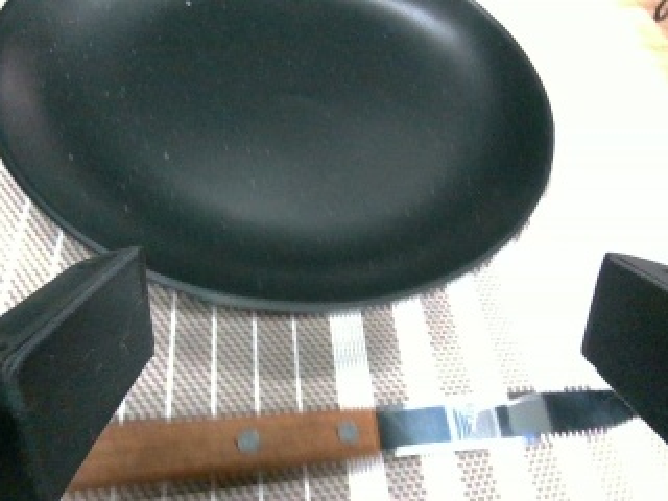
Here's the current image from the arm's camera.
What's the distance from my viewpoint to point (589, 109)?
Approx. 240 millimeters.
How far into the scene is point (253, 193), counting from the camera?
Approx. 167 millimeters.
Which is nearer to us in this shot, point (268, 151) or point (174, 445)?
Point (174, 445).
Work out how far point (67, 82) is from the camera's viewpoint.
Approx. 164 millimeters.
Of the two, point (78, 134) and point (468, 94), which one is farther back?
Point (468, 94).
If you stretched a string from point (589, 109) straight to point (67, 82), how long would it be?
Approx. 245 millimeters.
